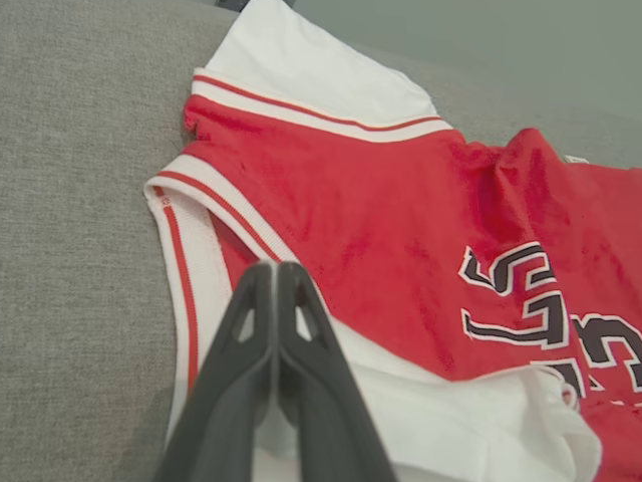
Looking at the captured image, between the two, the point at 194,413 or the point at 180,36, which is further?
the point at 180,36

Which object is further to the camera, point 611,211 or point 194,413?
point 611,211

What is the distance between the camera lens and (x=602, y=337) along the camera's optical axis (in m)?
0.278

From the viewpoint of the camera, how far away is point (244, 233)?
0.642 feet

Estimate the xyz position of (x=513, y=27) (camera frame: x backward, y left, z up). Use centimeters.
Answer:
(-74.4, -27.7, 31.0)

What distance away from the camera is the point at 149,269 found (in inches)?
7.13

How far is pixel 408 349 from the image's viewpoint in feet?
0.689

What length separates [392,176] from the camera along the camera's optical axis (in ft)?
0.857

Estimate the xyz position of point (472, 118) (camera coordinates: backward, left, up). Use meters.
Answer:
(-0.364, -0.107, 0.087)

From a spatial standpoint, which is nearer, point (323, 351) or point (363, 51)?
point (323, 351)

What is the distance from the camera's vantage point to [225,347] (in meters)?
0.079

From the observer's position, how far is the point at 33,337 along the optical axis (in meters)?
0.150

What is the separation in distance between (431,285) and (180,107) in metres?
0.147

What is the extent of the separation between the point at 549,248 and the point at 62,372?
255 mm

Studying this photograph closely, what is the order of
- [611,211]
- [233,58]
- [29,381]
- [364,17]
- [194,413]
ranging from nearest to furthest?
[194,413] → [29,381] → [233,58] → [611,211] → [364,17]

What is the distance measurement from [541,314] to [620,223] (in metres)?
0.143

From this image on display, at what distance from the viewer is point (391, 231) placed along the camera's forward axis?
9.51 inches

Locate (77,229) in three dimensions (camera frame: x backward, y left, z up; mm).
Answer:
(-175, 92, 5)

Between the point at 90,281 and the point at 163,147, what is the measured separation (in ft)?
0.245

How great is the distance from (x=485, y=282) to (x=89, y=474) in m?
0.192

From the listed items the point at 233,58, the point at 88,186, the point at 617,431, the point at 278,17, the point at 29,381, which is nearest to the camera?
the point at 29,381

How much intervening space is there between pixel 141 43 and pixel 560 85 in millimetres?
812

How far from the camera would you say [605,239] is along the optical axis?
308 millimetres
